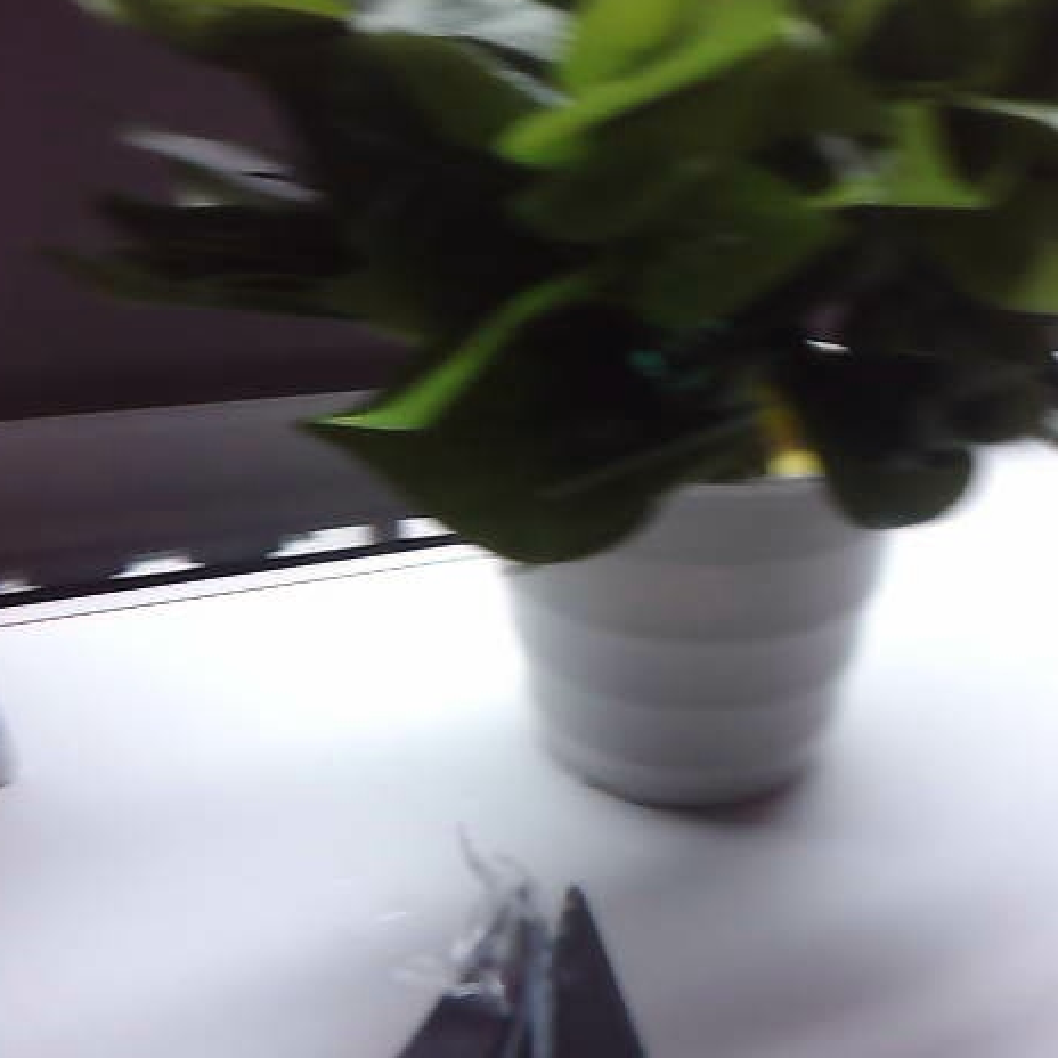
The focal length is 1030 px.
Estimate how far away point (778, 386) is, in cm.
22.2
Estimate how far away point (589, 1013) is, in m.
0.080
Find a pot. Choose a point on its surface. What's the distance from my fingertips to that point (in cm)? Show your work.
Where the fingertips would meet: pixel (543, 928), depth ~ 9.5 cm
Pot: pixel (687, 648), depth ~ 31.4 cm
Forward = object depth - fingertip depth = 31.4 - 9.5 = 21.9 cm
Right of the fingertips ~ 2.2 cm
Down from the fingertips ~ 0.3 cm
Straight-line distance = sqrt(forward**2 + right**2 + down**2) = sqrt(21.9**2 + 2.2**2 + 0.3**2) = 22.0 cm
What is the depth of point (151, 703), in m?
0.409
